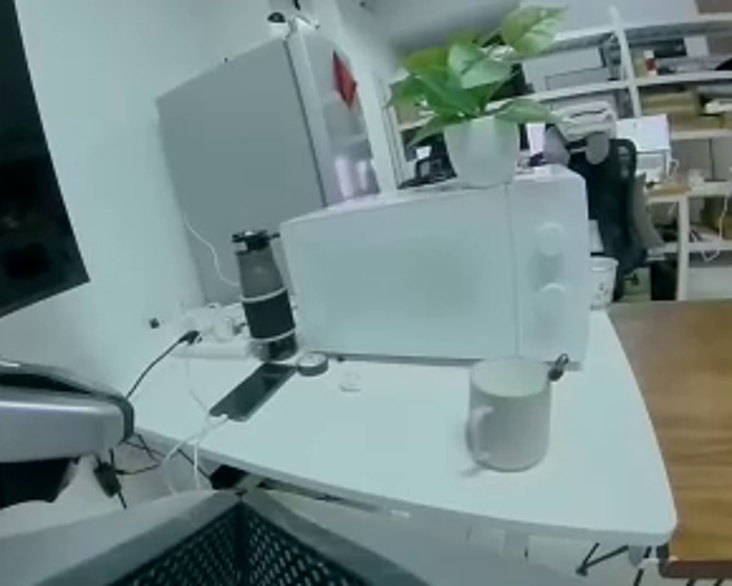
What distance is the point at <299, 54> from the camera at (millimetres)? Tell me briefly.
The distance between the lens and the point at <299, 54> is 938 millimeters.
Estimate how far from the lens the point at <294, 362> is. [millimetres] Tell me briefly.
The point at <294, 362> sits 705 millimeters from the camera.
Please estimate how far the point at <94, 51> lies from the point at <99, 291>. [millimetres] Tell me briefly.
The point at <94, 51> and the point at <99, 291> sit about 766 millimeters from each other.
